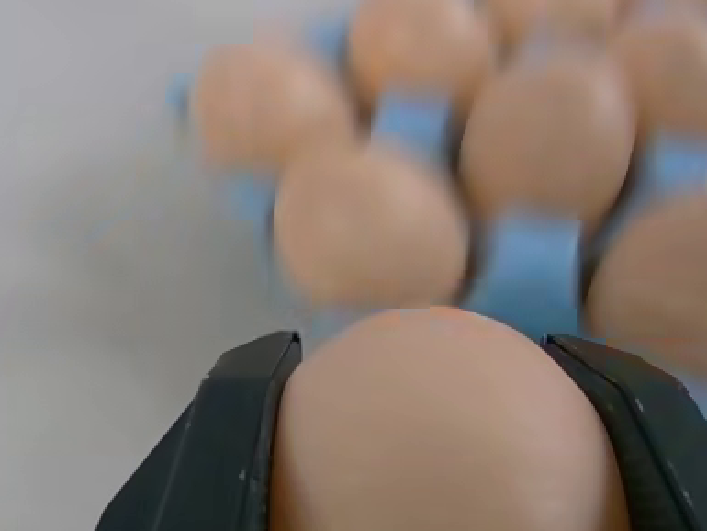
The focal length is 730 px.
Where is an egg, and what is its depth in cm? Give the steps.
Location: (548, 138)
Edges: (465, 128), (634, 140)
Size in pixels = √((634 − 465)² + (140 − 128)²) = 169 px
Actual size ≈ 3.7 cm
Distance from the camera = focal length × actual size ÷ size in pixels = 730 × 3.7 ÷ 169 = 16.0 cm
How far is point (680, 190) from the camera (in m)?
0.141
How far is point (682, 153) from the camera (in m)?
0.157
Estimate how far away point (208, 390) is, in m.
0.075
